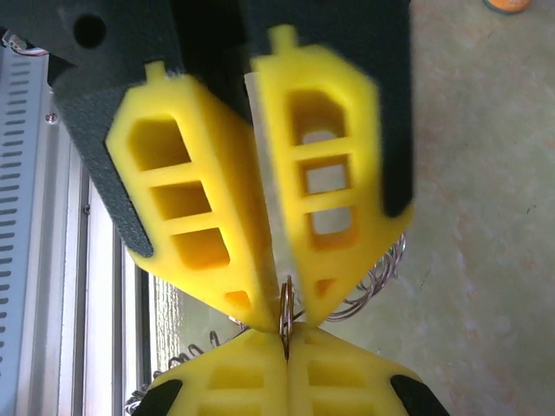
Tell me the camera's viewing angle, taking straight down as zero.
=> 17 degrees
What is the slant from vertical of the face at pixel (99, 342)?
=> 89 degrees
